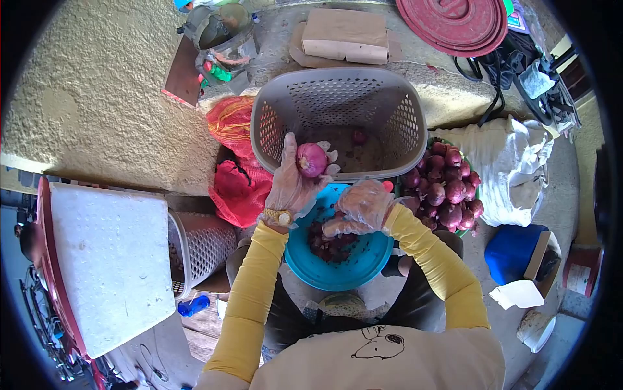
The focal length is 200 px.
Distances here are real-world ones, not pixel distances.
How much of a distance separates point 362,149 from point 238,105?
0.532m

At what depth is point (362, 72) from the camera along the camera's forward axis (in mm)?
479

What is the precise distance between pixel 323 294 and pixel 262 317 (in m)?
0.605

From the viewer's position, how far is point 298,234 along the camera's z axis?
76.3 cm

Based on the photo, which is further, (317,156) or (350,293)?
(350,293)

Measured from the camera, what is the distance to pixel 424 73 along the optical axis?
0.487 meters

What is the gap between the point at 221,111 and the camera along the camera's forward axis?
1.855ft

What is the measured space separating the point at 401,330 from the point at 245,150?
2.093 ft

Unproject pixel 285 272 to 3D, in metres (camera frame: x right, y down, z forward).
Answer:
(-0.082, 0.340, 0.843)

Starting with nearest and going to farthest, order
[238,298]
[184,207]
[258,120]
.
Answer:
1. [238,298]
2. [258,120]
3. [184,207]

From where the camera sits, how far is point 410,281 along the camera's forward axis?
0.393 metres

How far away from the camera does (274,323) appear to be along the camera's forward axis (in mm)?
350

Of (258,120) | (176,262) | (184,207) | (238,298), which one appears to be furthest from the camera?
(184,207)

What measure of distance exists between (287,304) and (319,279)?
300mm

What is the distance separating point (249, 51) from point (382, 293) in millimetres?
1074

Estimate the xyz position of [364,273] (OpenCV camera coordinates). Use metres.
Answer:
(0.219, 0.280, 0.663)

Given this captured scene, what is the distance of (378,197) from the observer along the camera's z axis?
342 mm

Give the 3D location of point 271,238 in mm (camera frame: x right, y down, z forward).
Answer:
(-53, 69, 321)

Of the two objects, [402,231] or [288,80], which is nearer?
[402,231]

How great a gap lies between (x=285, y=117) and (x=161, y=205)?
0.496m

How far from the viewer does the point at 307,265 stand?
2.375ft

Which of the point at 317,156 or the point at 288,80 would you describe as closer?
the point at 317,156

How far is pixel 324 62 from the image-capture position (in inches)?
20.68
